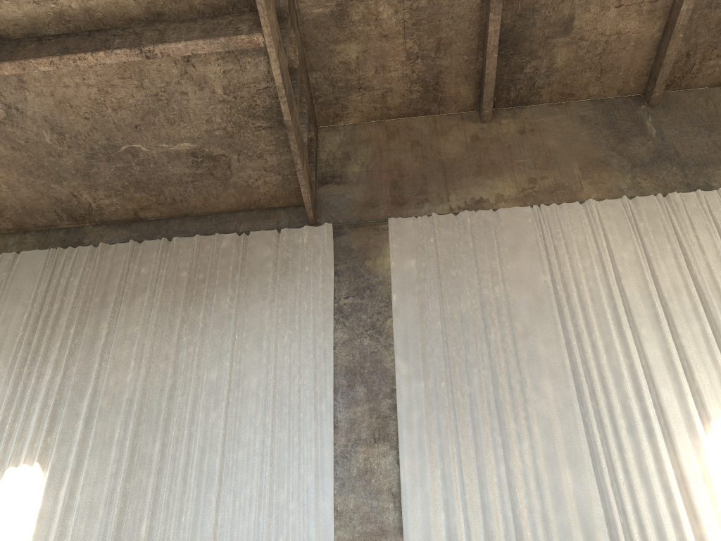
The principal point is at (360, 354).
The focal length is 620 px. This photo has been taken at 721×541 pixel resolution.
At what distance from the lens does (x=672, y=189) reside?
1076 centimetres

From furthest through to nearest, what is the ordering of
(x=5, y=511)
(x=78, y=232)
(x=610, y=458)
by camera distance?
1. (x=78, y=232)
2. (x=5, y=511)
3. (x=610, y=458)

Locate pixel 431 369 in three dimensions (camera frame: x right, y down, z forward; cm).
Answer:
(106, 23, 923)

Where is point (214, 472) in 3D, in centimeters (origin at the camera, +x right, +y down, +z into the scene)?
(-204, 165, 866)

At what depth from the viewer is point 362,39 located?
1108cm

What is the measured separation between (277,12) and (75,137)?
3822mm

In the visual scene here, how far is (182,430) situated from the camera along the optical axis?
9.04m

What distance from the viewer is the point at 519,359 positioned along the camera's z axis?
908cm

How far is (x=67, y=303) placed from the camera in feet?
34.6

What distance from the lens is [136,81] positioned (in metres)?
9.25

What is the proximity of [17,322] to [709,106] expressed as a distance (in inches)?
519

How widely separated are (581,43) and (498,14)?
6.29 ft

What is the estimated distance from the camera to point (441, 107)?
1230 centimetres

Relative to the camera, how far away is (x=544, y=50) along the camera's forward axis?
1133 centimetres

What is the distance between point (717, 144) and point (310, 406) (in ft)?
28.9

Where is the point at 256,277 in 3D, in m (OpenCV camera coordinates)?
(-1.75, -1.30, 10.45)

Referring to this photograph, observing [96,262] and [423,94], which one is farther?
[423,94]

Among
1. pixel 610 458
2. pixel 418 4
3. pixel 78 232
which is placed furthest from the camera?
pixel 78 232

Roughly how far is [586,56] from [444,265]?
5075mm

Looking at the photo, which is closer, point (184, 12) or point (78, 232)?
point (184, 12)

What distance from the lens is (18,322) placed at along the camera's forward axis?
10439mm

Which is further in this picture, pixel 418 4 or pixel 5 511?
pixel 418 4

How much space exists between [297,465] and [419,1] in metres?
8.00
